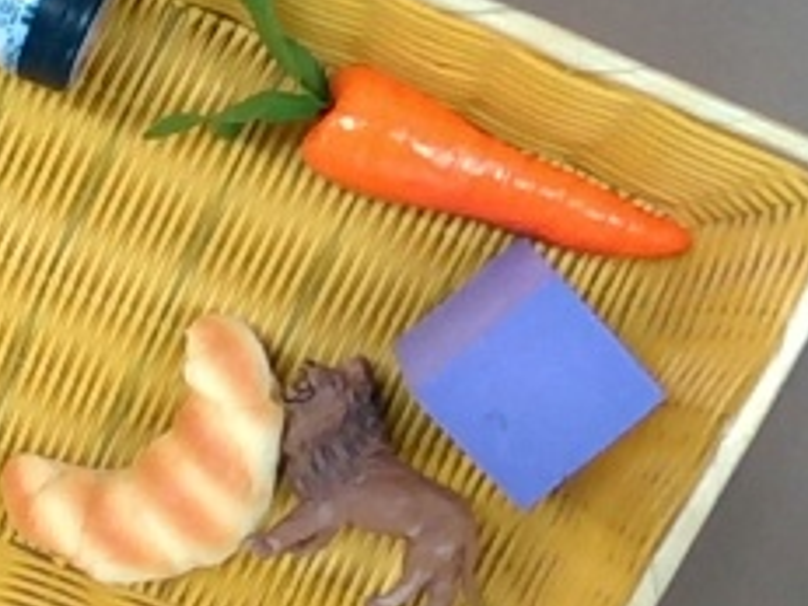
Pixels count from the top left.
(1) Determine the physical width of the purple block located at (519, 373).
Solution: Probably around 0.062m.
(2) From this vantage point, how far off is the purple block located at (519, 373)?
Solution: It's roughly 0.443m from the lens.
